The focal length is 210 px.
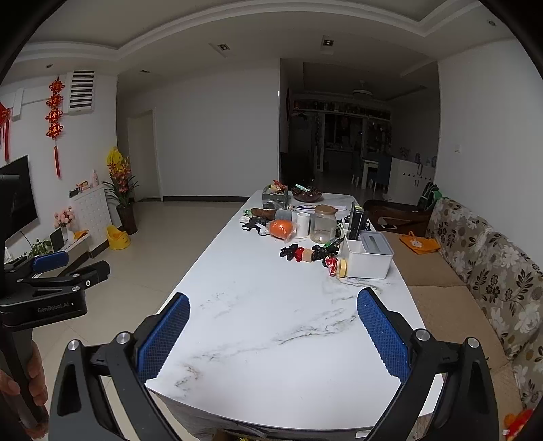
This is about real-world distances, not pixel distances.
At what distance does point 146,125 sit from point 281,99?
268.7cm

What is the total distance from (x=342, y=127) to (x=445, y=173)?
4977 millimetres

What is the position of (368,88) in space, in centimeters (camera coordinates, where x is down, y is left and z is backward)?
(-378.1, -241.4, -396.2)

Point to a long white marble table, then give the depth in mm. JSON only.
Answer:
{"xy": [272, 322], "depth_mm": 522}

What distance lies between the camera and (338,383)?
352mm

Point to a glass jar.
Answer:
[324, 224]

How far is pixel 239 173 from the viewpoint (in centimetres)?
347.3

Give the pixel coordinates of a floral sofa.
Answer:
(492, 265)

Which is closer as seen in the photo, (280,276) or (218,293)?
(218,293)

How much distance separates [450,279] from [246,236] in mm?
1524

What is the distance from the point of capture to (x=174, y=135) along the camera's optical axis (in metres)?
3.235

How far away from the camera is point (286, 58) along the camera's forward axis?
2.493m

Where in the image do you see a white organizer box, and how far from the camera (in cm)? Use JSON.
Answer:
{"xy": [368, 256], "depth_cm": 63.6}

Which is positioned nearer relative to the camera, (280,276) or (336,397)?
(336,397)

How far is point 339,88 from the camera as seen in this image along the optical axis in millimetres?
4487

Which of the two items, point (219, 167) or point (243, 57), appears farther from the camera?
point (219, 167)

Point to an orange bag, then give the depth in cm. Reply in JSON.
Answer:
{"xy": [281, 228], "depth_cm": 90.3}

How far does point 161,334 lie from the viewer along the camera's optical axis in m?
0.083

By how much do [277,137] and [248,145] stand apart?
49.9cm

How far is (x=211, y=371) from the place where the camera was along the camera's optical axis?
0.379 meters

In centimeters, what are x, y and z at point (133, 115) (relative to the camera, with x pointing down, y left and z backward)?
(-249.3, 290.6, -305.7)

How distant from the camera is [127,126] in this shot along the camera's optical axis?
10.374ft
